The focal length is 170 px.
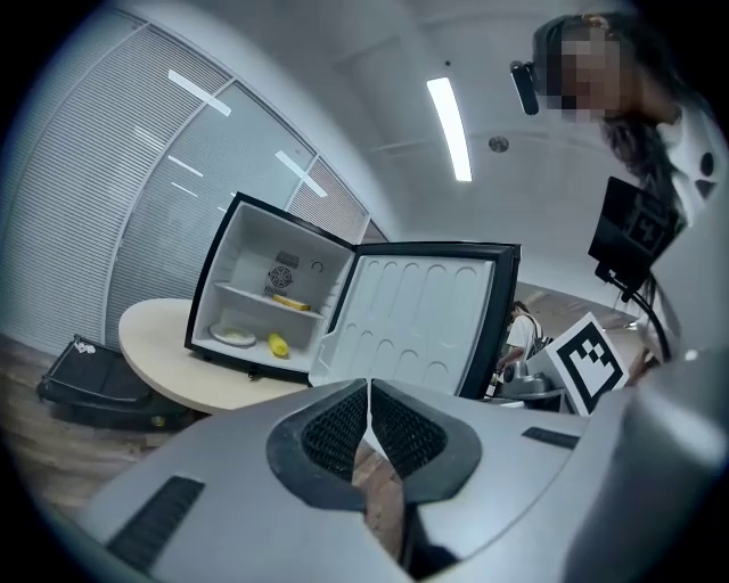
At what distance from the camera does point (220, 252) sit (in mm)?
369

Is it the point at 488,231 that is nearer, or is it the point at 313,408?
the point at 313,408

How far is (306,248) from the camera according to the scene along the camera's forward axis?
0.62 meters

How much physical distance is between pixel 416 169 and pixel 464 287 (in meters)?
2.77

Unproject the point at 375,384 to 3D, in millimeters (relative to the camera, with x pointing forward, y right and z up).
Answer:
(98, 6, -57)

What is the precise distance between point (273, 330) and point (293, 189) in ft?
4.67

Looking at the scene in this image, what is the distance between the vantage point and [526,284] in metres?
1.85

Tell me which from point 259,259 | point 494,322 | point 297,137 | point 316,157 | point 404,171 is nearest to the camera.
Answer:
point 494,322

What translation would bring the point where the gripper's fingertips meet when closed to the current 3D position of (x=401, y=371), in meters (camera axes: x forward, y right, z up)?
(0.203, 0.061, -0.102)

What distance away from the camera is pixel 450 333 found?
27.3 centimetres

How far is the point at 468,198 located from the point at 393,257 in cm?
292.8

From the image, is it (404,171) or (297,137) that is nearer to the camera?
(297,137)

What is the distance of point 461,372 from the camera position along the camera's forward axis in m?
0.24

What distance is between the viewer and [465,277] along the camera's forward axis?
0.28 m

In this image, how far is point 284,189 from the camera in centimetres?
135.1

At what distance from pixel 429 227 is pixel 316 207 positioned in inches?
79.08

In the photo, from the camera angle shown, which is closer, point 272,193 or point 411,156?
point 272,193

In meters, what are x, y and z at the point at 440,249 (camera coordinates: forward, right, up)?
(0.324, 0.148, 0.084)

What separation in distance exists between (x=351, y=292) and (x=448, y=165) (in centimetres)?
260.3

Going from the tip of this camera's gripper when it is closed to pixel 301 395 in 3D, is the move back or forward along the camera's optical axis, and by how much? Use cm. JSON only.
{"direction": "back", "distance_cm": 3.0}

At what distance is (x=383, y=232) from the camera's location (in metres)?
2.68

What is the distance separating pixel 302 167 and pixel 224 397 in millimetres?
1878

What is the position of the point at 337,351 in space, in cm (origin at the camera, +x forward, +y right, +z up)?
(44.4, -7.6, -16.0)

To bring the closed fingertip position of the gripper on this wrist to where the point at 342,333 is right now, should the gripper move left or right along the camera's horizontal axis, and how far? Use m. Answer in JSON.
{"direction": "left", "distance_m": 0.072}

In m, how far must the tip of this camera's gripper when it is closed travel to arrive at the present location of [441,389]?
0.21

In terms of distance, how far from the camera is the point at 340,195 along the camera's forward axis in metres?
1.88

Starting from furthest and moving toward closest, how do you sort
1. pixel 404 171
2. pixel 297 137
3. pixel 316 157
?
pixel 404 171 > pixel 316 157 > pixel 297 137
